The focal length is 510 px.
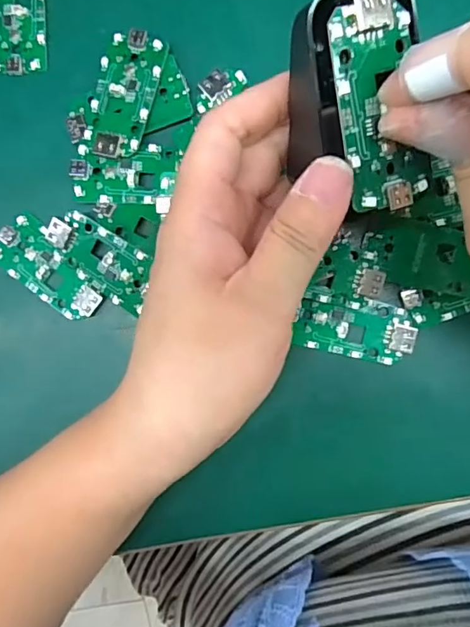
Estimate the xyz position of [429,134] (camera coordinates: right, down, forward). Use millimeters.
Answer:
(56, -52, 146)

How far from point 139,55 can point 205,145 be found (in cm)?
12.2

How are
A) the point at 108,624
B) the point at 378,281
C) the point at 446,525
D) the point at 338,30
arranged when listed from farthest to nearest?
the point at 108,624
the point at 446,525
the point at 378,281
the point at 338,30

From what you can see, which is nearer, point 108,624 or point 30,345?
point 30,345

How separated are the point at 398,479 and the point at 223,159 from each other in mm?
198

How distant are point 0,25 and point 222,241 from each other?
0.202 metres

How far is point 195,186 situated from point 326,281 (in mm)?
111

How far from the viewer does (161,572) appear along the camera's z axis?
45.0 centimetres

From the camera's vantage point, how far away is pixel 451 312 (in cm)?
24.5

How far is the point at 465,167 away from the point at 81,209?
17.6cm

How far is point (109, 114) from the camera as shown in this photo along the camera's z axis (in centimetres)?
24.9

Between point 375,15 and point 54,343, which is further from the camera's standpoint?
point 54,343

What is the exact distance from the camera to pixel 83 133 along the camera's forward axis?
0.251 metres

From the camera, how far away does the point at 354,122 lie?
155mm

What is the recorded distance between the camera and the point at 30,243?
0.863 feet

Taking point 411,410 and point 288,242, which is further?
point 411,410

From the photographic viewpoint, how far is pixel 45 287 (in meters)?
0.263

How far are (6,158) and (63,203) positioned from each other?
0.042m

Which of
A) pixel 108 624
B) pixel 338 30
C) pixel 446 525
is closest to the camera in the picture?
pixel 338 30

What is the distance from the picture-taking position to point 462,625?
205 millimetres

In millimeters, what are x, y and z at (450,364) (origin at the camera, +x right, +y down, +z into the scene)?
(106, 25, 251)

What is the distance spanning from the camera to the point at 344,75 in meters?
0.150

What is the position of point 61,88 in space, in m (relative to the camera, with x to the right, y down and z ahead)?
(-0.089, -0.115, 0.256)
